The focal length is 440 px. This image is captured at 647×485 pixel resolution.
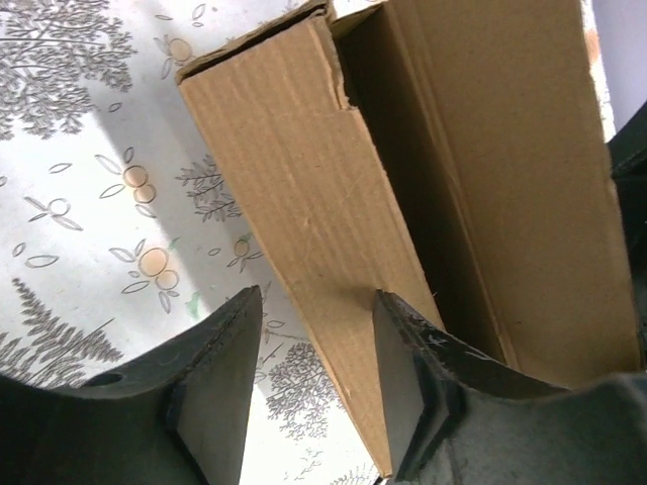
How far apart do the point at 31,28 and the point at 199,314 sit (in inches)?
5.07

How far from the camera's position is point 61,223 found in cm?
16.4

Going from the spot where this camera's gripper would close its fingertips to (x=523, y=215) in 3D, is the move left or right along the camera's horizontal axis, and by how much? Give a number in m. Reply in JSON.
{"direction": "right", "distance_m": 0.064}

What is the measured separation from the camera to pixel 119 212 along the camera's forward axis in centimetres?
17.7

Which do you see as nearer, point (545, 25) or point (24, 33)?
point (545, 25)

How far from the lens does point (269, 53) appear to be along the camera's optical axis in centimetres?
11.6

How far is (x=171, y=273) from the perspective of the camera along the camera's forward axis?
19.1cm

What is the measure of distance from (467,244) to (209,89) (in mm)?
97

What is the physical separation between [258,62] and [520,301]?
115 mm

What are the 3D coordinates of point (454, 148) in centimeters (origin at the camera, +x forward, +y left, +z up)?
(13.7, -4.1, 3.0)

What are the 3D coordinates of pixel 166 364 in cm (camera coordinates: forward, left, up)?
(8.2, 3.0, -2.3)

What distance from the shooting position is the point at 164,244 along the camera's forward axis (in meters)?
0.19

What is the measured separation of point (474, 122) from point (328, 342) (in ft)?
0.28

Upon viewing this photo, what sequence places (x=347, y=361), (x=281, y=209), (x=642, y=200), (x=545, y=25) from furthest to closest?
(x=642, y=200) > (x=347, y=361) > (x=281, y=209) > (x=545, y=25)

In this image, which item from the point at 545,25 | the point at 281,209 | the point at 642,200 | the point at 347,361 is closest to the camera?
the point at 545,25

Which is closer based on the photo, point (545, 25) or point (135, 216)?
point (545, 25)

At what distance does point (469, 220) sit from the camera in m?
0.15

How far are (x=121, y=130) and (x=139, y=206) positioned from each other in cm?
3.1

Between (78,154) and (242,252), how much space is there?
0.08 metres

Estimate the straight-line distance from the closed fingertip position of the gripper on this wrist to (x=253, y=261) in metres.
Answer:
0.08

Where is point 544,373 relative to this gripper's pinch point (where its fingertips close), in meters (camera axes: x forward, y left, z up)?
(0.010, -0.084, -0.028)

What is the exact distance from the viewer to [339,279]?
0.467ft

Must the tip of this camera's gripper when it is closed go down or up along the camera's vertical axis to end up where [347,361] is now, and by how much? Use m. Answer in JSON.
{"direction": "down", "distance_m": 0.022}

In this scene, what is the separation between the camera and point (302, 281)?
0.468 ft

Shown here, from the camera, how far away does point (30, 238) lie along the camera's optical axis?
15.8 cm

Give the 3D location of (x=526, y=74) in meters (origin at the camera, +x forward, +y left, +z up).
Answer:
(0.115, -0.054, 0.045)

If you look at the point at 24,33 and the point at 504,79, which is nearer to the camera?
the point at 504,79
